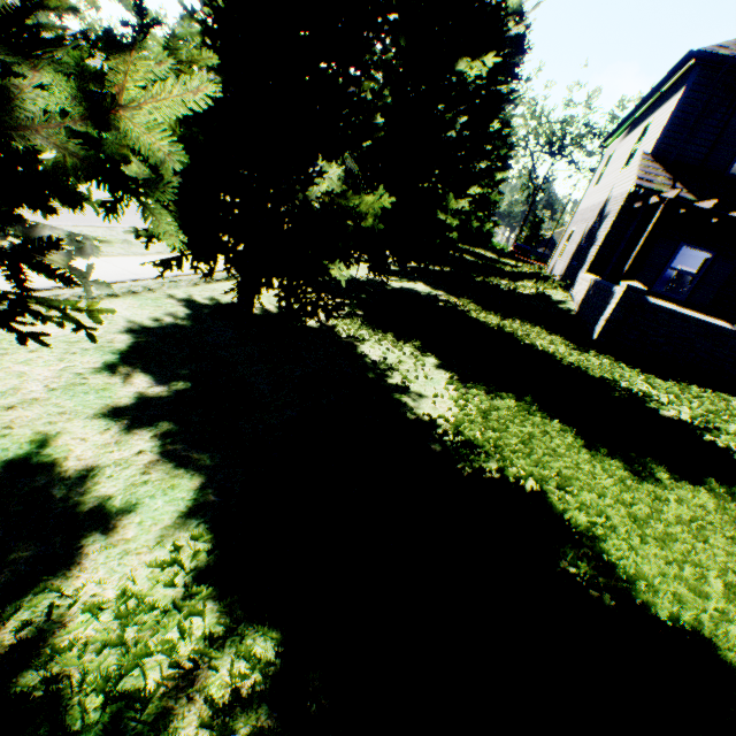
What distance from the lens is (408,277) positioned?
14906 mm

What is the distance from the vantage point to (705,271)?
37.7 ft

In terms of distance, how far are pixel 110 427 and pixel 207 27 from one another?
4.97 metres

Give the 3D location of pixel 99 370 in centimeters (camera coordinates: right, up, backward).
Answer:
(-294, -3, -403)

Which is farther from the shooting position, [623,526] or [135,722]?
[623,526]

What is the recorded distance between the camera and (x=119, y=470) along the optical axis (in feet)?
9.69

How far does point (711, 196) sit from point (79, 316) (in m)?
15.0

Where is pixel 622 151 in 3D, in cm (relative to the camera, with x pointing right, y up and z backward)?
(1039, 884, -1501)

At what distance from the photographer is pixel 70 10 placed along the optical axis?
2.03 meters

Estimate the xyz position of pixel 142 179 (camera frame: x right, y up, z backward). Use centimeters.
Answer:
(-308, 257, -502)

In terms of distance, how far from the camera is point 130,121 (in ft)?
4.98

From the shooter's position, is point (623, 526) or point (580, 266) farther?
point (580, 266)

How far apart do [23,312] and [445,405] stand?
4.51 m

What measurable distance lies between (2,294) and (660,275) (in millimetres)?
15449

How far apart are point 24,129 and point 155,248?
7.72m

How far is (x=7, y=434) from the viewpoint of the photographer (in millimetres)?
2977

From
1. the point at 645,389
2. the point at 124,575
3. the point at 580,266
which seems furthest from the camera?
the point at 580,266

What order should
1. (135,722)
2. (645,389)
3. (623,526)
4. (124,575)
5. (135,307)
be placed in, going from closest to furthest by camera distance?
1. (135,722)
2. (124,575)
3. (623,526)
4. (135,307)
5. (645,389)

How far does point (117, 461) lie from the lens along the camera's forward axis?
3.03 metres

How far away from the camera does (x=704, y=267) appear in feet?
37.7

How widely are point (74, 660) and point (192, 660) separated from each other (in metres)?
0.55

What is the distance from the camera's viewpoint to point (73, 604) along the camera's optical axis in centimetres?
205

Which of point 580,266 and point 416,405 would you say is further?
point 580,266
